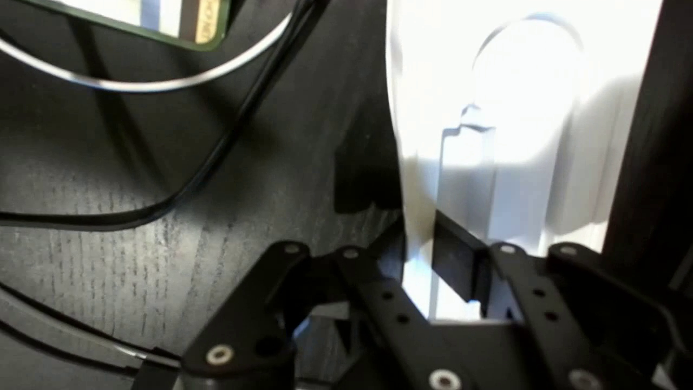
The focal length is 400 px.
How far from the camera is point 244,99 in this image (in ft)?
0.520

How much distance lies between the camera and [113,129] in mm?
160

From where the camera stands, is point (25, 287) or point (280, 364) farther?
point (25, 287)

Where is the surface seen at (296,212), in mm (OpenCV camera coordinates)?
(-23, 7, 175)

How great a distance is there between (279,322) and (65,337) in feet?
0.503

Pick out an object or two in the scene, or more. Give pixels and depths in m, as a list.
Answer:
- white box (515, 162): 0.163 m

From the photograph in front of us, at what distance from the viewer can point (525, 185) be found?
0.166m

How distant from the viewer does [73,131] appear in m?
0.159

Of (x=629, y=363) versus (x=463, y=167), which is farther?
(x=463, y=167)

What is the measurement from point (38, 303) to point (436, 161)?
0.624 feet

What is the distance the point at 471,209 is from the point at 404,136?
0.142 ft

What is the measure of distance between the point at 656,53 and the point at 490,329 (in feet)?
0.474

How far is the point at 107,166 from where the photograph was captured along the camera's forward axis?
0.164m

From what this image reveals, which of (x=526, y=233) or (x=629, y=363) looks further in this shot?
(x=526, y=233)

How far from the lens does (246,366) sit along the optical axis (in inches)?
3.25

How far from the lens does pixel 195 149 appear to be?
16.4 cm

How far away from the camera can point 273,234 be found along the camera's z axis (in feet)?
0.585

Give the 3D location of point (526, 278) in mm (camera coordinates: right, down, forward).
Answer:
(47, 22, 106)
